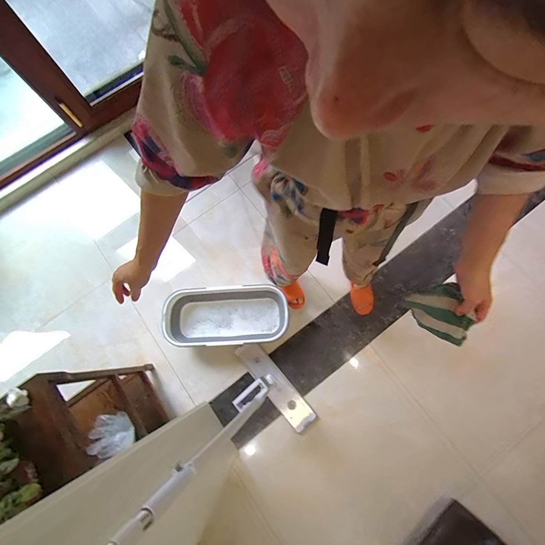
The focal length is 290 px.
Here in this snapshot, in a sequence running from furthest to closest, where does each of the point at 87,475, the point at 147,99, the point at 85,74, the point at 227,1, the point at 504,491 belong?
the point at 85,74, the point at 504,491, the point at 87,475, the point at 147,99, the point at 227,1

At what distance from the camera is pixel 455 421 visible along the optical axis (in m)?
1.217

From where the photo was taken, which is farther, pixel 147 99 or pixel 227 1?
pixel 147 99

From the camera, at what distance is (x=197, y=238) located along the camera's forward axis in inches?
56.44

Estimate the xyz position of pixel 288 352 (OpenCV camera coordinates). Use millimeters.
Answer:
(70, 362, 1313)

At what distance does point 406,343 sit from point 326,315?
1.228 feet

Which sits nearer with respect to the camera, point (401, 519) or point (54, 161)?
point (401, 519)

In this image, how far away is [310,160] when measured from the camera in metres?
0.303

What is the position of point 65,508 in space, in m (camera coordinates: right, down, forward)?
(-0.329, 0.376, 0.461)

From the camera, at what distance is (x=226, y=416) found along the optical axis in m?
1.270

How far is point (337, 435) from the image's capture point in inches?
48.01

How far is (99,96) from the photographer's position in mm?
1543

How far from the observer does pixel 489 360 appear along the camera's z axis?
4.161ft

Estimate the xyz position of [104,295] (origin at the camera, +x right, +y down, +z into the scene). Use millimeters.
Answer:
(-806, 108, 1391)

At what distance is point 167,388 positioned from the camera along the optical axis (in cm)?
130.3

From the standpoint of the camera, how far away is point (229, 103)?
9.58 inches

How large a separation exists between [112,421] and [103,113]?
1.471 metres

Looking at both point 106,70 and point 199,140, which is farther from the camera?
point 106,70

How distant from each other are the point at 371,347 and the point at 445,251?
57.8 centimetres

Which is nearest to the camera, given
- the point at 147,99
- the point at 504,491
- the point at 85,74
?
the point at 147,99

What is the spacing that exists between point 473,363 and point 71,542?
4.765 ft

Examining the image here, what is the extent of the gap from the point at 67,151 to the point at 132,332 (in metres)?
1.042

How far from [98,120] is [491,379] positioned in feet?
7.383
